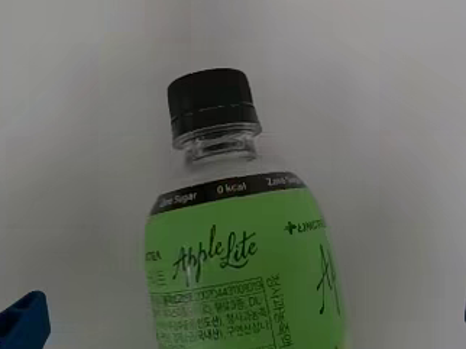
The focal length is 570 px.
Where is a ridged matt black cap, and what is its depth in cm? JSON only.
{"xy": [194, 102], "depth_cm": 19.4}
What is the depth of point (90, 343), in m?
0.22
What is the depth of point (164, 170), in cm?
23.5
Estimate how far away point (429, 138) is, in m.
0.25
